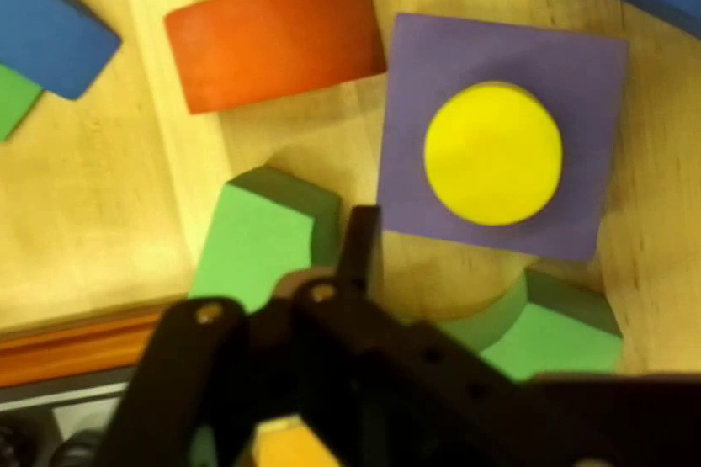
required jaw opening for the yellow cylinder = 3.8cm
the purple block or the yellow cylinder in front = the yellow cylinder
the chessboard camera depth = 27.2cm
